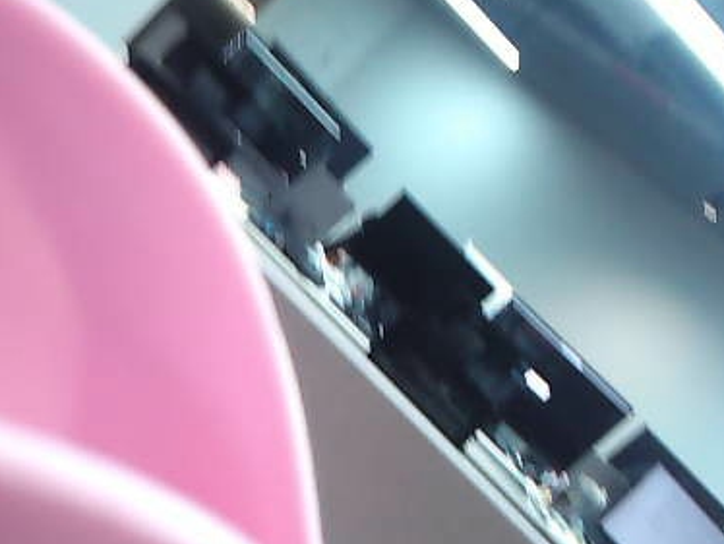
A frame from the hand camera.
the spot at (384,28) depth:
5.04 m
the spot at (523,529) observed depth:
0.48 m
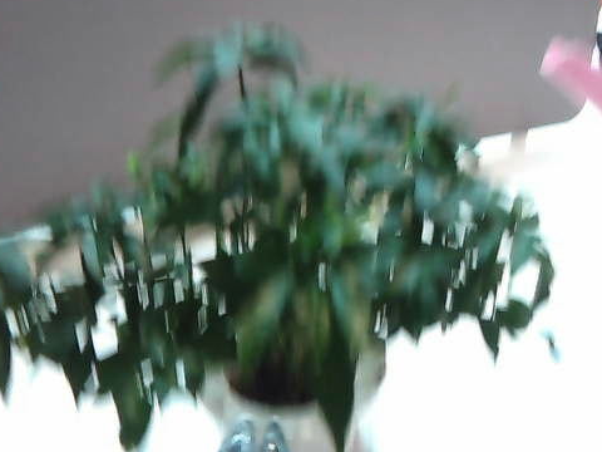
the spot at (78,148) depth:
0.70 m
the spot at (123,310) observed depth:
0.23 m
